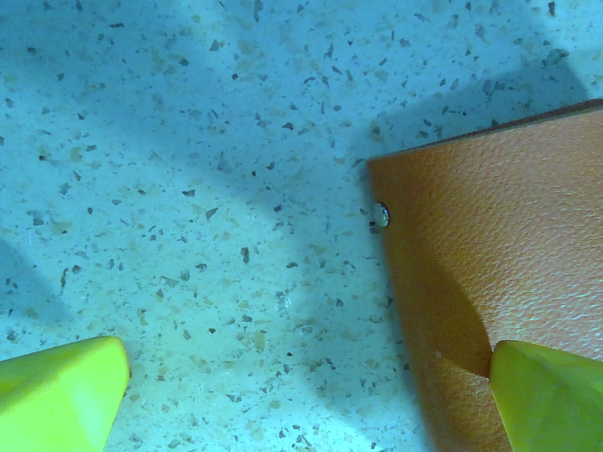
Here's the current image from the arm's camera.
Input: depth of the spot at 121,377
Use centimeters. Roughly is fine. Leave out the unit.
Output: 9
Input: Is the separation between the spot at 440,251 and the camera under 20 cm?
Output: Yes
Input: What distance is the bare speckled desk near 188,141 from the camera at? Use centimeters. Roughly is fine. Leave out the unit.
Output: 9
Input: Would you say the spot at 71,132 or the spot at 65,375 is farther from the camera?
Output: spot at 71,132
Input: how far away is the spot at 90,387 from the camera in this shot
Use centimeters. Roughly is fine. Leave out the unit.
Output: 8
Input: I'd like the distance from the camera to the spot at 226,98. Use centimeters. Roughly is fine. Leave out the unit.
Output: 9
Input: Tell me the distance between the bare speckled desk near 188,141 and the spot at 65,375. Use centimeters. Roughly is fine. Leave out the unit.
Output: 6
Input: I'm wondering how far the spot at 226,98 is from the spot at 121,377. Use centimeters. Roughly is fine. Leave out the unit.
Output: 7
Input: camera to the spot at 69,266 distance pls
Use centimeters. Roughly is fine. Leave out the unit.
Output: 10
